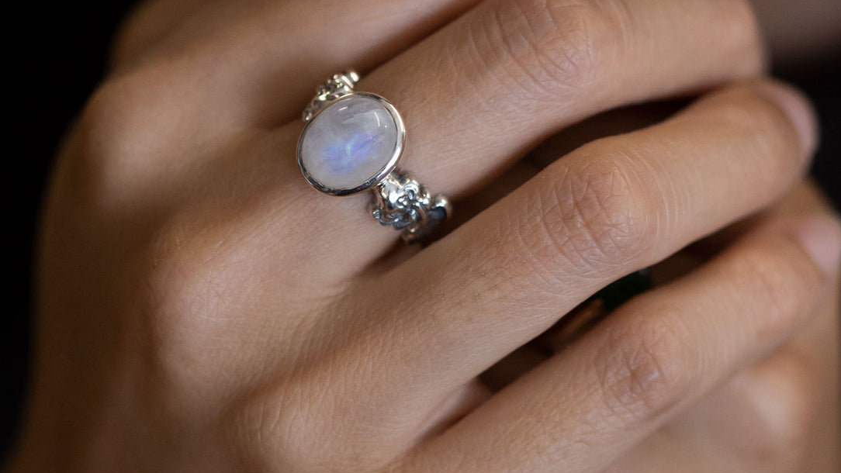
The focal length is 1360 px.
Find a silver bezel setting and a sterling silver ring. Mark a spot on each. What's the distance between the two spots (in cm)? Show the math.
Silver bezel setting: pixel (384, 168), depth ~ 15.1 cm
Sterling silver ring: pixel (365, 157), depth ~ 15.2 cm
Offset in the image plane ~ 0.3 cm
Depth offset = 15.2 - 15.1 = 0.1 cm
Distance = sqrt(offset in the image plane**2 + depth offset**2) = sqrt(0.3**2 + 0.1**2) = 0.3 cm
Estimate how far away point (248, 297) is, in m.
0.158
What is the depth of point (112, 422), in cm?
17.0
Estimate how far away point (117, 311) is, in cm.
16.8
